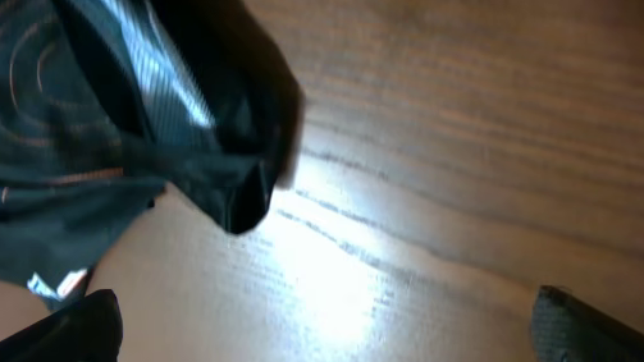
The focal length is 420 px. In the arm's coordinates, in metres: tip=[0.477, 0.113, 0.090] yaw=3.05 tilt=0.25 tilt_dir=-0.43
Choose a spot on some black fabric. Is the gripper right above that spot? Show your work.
Black fabric: pixel (46, 164)
Where the gripper would land: (377, 173)
Gap right in the picture: about -0.149 m
Gap up in the picture: about 0.002 m
Picture right, in the arm's axes = (cos(yaw), sin(yaw)) = (cos(3.05), sin(3.05)) = (-0.996, 0.091)
Picture up, in the arm's axes = (-sin(yaw), cos(yaw)) = (-0.091, -0.996)
Move = gap right * picture right + gap up * picture up = -0.149 * (-0.996, 0.091) + 0.002 * (-0.091, -0.996) = (0.148, -0.016) m
Goal = tip + move = (0.477, 0.113) + (0.148, -0.016) = (0.625, 0.097) m
Distance to move = sqrt(0.148^2 + (-0.016)^2) = 0.149 m
Lined up (within 0.02 m)? 0.149 >= 0.02, so no
